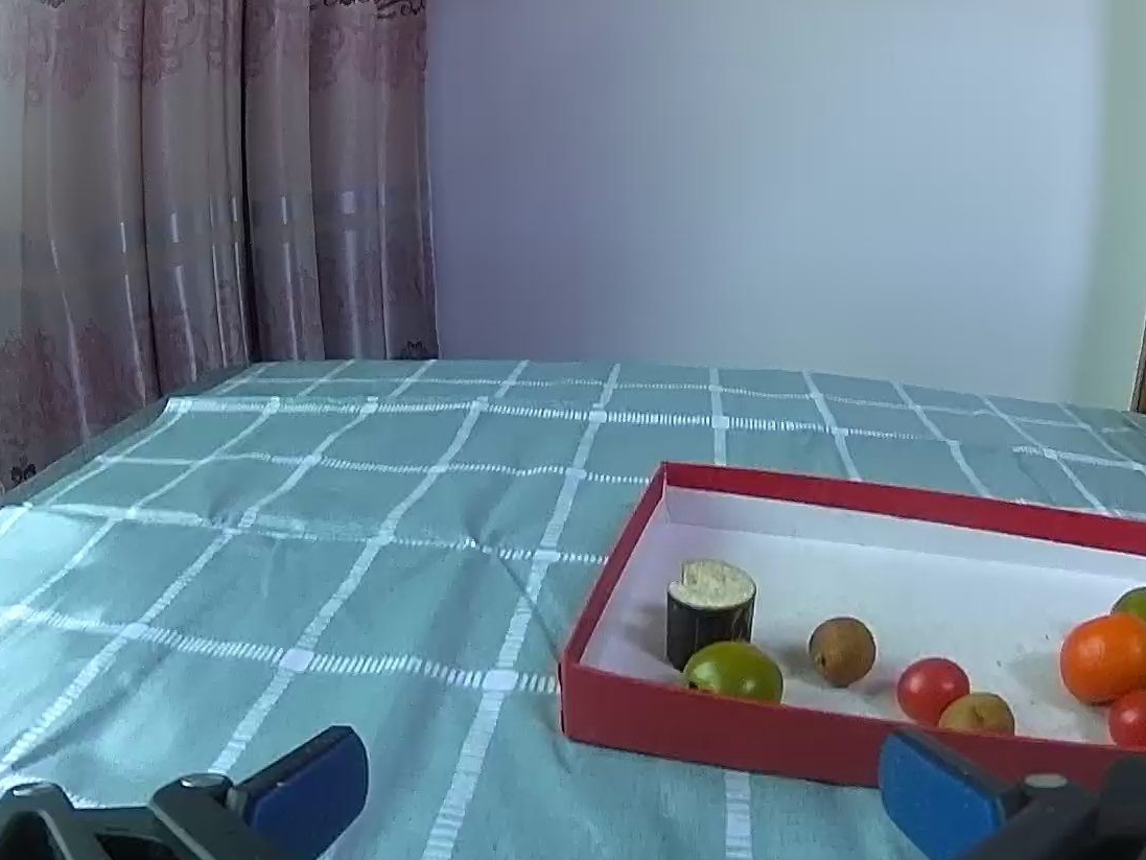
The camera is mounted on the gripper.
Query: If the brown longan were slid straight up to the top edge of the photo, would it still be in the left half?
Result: no
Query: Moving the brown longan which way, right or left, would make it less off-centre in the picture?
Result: left
